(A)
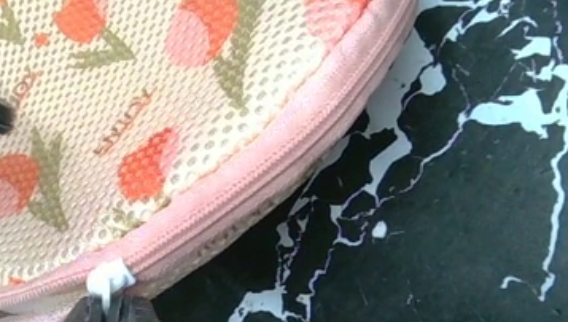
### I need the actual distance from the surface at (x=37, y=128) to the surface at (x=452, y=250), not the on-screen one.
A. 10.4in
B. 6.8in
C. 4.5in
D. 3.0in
C.

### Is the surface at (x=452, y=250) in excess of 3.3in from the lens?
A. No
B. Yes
B.

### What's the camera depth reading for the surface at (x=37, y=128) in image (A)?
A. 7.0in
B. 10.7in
A.

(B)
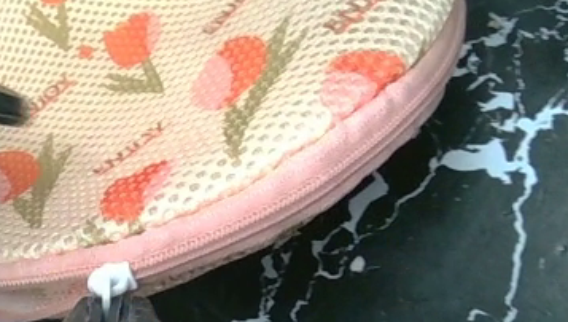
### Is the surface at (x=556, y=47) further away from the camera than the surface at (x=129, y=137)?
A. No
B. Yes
B.

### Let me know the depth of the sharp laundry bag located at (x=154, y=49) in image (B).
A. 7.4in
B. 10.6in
A.

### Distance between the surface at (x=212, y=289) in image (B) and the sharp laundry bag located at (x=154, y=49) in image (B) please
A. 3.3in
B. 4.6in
A.

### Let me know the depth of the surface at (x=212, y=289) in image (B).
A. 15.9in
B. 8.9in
B.

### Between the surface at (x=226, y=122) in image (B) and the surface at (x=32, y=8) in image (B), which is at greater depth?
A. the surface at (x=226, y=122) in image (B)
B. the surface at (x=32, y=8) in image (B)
B.

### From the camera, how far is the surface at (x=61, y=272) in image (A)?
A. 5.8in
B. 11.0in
A.

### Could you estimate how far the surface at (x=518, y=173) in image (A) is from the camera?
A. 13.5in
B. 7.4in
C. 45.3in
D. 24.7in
B.

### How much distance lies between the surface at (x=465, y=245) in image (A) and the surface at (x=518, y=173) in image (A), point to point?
0.9in.

